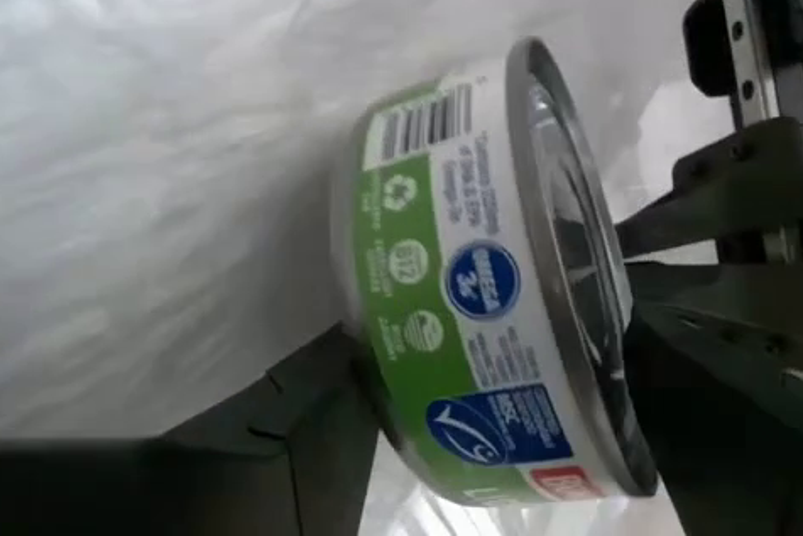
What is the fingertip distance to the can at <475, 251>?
About 37 mm.
